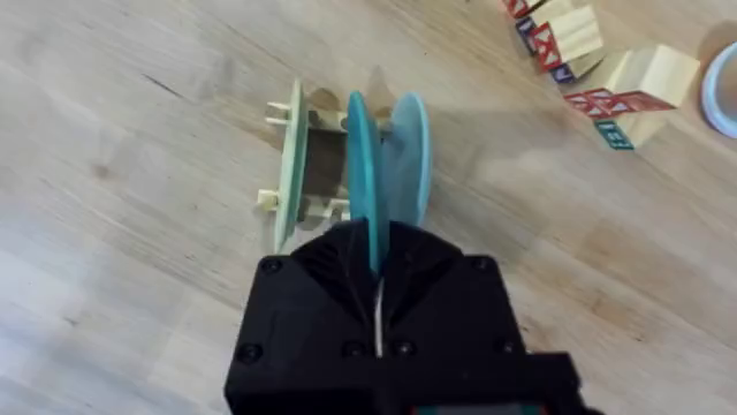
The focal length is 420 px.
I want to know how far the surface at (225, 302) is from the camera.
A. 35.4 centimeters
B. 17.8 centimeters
A.
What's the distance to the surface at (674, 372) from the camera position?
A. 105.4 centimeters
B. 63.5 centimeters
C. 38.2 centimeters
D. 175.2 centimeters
C.
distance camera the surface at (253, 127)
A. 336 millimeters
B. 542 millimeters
A.
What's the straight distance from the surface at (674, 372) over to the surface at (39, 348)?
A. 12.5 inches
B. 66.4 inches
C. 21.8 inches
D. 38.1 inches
C.
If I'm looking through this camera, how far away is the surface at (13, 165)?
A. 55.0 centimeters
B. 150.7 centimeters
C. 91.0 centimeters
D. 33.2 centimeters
D.
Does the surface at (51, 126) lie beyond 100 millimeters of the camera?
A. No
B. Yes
B.
